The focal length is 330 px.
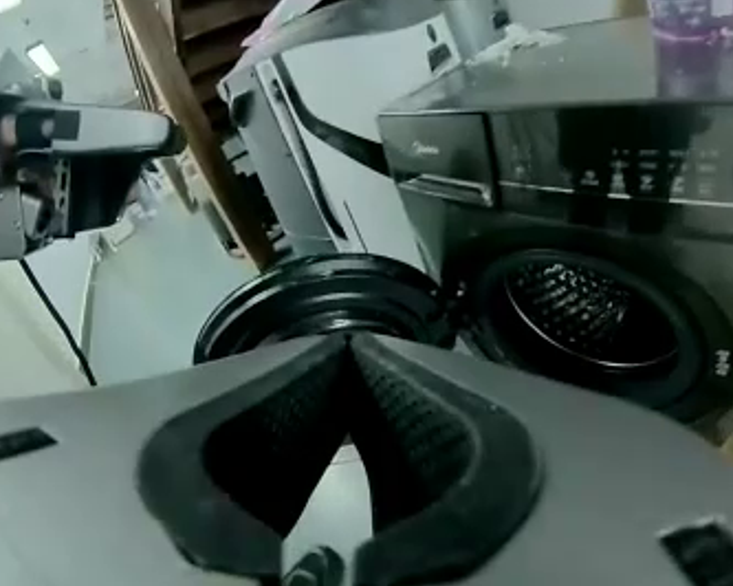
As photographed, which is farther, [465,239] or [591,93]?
[465,239]

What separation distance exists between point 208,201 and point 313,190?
1.176 m

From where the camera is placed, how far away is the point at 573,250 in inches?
13.80

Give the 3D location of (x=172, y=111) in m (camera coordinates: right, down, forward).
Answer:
(-0.904, -0.773, 1.223)

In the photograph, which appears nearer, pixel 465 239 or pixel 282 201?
pixel 465 239

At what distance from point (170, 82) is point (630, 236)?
66.60 inches

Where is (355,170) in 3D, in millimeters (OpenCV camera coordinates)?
(-26, -289, 760)

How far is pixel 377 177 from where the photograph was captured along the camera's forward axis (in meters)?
0.748

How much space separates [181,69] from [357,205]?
3.855 ft

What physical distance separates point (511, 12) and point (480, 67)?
1.136m

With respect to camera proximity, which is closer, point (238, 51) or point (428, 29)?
point (428, 29)

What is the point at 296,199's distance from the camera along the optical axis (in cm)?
96.7

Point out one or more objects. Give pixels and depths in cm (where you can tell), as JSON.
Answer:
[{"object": "perforated drum", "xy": [599, 311]}, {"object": "washing machine", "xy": [639, 219], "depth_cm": 26.5}]

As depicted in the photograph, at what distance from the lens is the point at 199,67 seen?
1325 mm

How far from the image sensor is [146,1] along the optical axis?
3.019ft

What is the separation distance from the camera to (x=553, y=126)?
10.35 inches

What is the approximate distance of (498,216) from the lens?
0.394 metres

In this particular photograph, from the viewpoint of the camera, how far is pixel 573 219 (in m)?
0.318
